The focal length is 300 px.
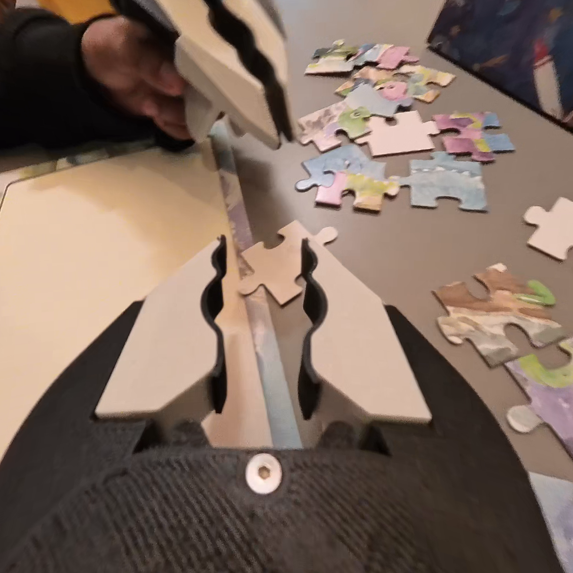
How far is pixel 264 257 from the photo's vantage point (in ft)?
0.639

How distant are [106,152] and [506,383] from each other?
0.333 meters

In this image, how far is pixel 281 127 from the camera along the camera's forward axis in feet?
0.461

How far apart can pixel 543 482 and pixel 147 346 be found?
171mm

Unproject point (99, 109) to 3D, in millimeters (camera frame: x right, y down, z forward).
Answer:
(-151, -142, 220)

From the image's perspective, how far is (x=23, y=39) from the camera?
0.659 feet

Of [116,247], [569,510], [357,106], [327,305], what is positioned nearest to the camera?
[327,305]

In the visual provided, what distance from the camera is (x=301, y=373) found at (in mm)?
82

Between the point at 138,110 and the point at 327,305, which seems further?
the point at 138,110

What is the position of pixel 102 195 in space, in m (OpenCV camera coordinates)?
(-0.151, -0.075, 0.229)

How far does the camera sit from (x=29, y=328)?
181 millimetres

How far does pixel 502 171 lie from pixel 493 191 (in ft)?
0.069

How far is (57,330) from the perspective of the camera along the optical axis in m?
0.180

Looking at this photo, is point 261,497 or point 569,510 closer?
point 261,497

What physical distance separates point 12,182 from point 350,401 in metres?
0.333

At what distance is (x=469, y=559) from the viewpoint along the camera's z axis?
1.80 inches

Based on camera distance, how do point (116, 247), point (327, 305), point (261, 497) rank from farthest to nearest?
point (116, 247)
point (327, 305)
point (261, 497)

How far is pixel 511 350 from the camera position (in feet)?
0.536

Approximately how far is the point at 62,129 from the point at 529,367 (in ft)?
1.225

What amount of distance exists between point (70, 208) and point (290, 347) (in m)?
0.209

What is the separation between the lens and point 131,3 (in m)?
0.124

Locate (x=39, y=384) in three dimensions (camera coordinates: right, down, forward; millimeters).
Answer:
(-143, 56, 166)

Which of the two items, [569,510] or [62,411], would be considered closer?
[62,411]
